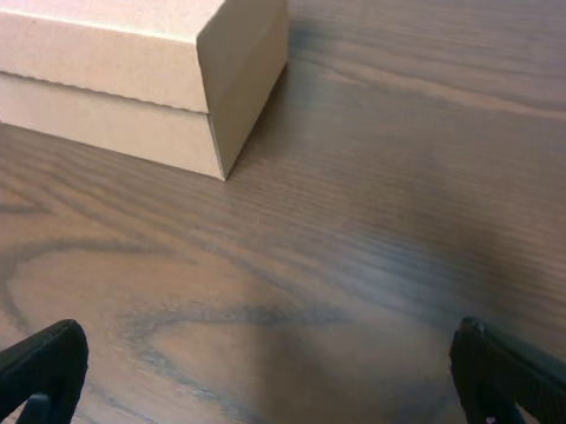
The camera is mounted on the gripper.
Prompt: Estimate the camera's range to the point at 158,106. Use inches.
Response: Close to 7.9 inches.

Prompt: Estimate the depth separation of the point at 494,85 relative to the point at 355,204. Use inches.
Response: About 2.2 inches.

Prompt: In this picture, how far from the camera is the point at 245,376? Use inches.
Response: 7.2 inches.

Prompt: the depth at the point at 32,401? Use inches.
Response: Maybe 3.2 inches.

Prompt: Which object, the point at 390,339 or the point at 456,39, has more distance to the camera?
Response: Farther: the point at 456,39

